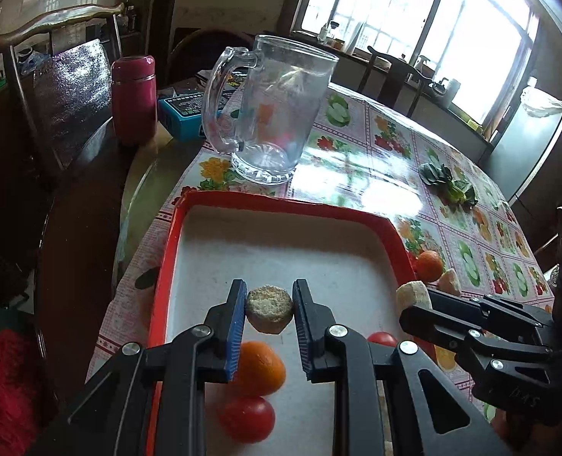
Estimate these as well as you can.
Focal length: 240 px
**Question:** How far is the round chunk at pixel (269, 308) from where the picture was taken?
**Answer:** 10.6 centimeters

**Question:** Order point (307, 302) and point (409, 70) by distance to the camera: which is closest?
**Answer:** point (307, 302)

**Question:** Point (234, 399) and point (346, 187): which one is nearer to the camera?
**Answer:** point (234, 399)

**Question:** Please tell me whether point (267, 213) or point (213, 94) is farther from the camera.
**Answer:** point (267, 213)

